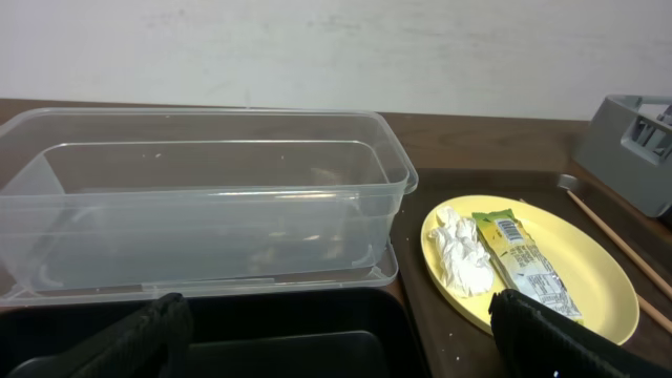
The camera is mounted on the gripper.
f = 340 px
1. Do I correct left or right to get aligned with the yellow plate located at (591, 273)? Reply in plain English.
Going by the photo, right.
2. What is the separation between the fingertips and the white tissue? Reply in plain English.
About 22.1 centimetres straight-line.
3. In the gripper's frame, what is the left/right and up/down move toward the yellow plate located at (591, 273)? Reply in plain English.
Move 23.9 centimetres to the right and 13.9 centimetres down.
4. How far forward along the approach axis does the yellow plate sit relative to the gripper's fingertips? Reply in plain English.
Roughly 18.1 centimetres ahead of the tips.
